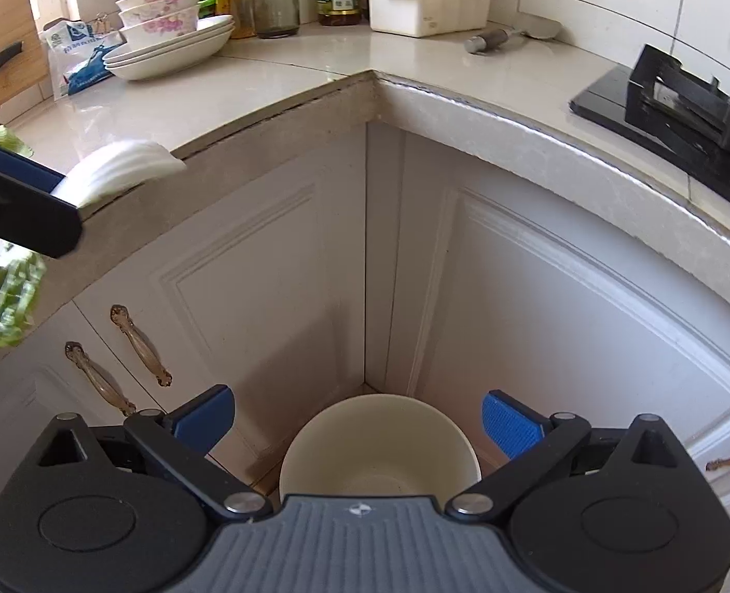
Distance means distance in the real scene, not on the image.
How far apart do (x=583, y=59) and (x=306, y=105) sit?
1.664ft

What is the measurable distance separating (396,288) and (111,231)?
1.500 feet

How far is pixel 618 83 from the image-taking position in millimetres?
362

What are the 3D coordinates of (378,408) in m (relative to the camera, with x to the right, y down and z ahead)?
(0.018, 0.150, 0.507)

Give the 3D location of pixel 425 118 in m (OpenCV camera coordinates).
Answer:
(0.055, -0.162, 0.323)

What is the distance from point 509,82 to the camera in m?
0.320

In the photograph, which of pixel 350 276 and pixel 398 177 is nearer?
pixel 398 177

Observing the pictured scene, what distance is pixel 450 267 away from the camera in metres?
0.498

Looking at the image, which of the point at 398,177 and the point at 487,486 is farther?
the point at 398,177

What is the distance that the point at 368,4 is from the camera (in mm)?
513

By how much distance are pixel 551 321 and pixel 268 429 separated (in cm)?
52.6

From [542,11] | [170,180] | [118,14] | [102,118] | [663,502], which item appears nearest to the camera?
[663,502]

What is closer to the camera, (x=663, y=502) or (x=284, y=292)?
(x=663, y=502)

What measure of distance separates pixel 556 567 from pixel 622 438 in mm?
47

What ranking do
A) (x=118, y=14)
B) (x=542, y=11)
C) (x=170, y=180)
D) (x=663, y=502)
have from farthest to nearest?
(x=542, y=11), (x=118, y=14), (x=170, y=180), (x=663, y=502)

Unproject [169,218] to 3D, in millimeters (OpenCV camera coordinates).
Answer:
(-138, -56, 246)

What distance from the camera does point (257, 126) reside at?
0.867ft

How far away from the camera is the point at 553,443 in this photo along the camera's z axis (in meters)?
0.072

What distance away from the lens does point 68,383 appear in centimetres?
29.2

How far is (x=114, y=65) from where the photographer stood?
12.76 inches

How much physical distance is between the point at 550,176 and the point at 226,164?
0.826 feet

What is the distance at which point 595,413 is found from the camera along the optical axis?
0.440m

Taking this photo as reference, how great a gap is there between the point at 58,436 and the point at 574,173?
328 mm
